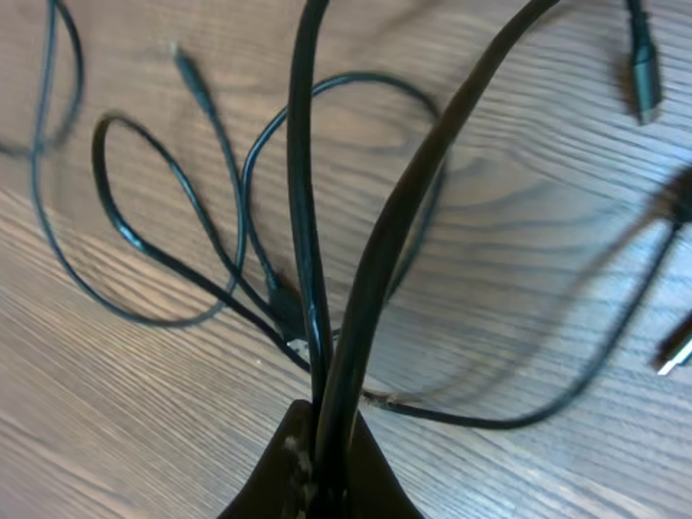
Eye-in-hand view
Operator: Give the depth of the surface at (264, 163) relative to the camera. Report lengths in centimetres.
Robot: 25.0 centimetres
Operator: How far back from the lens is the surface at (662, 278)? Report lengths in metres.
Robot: 0.197 metres
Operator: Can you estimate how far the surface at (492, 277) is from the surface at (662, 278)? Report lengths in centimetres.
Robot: 6.8 centimetres
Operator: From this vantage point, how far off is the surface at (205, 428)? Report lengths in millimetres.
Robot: 281 millimetres
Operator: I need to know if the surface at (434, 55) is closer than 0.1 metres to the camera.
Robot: No
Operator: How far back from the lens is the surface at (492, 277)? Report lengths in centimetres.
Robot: 21.9 centimetres
